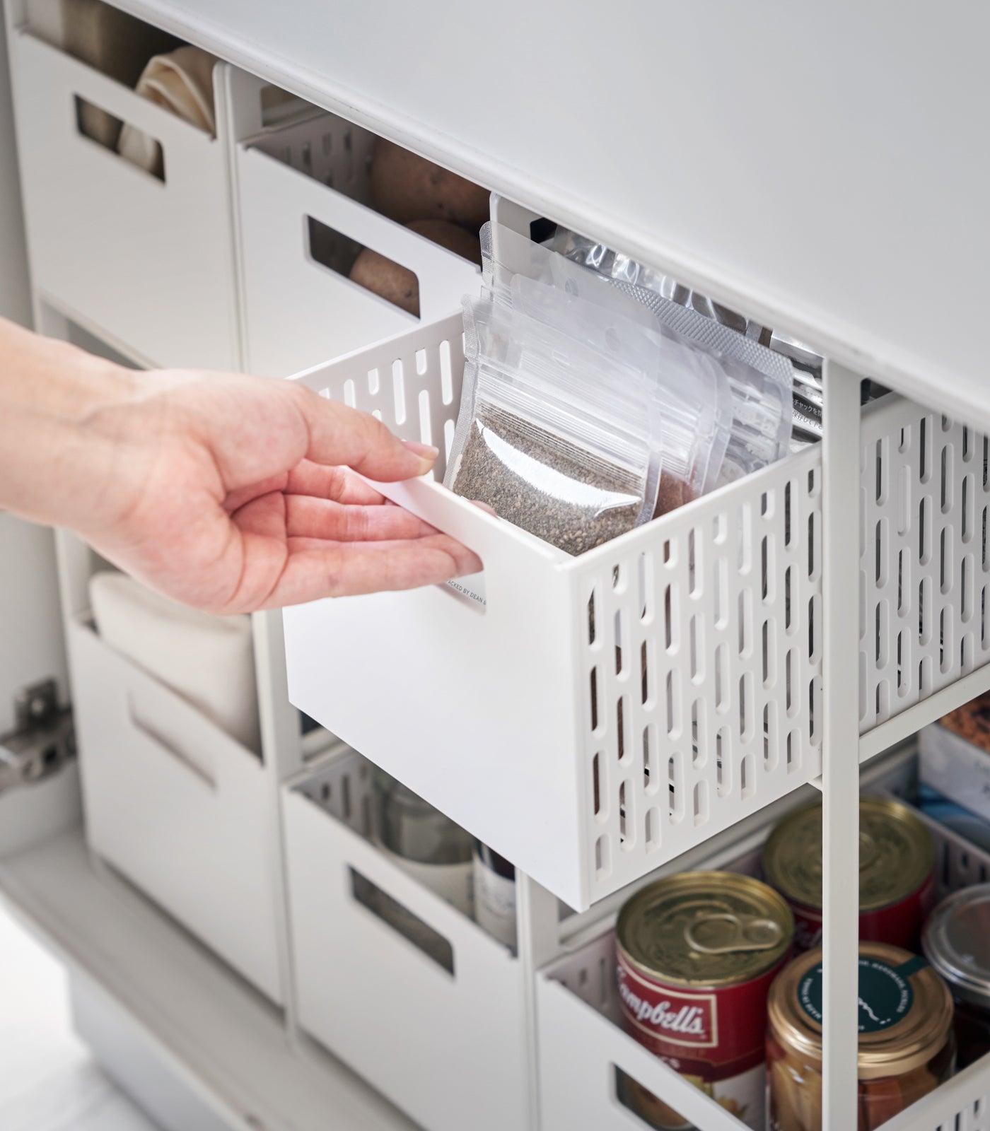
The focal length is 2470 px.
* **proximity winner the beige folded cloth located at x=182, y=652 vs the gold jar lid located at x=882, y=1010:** gold jar lid
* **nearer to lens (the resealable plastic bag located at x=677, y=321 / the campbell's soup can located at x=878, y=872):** resealable plastic bag
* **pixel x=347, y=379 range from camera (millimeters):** 858
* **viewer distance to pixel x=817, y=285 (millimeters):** 743
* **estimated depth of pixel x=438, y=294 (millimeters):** 922
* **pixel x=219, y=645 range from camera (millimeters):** 1165
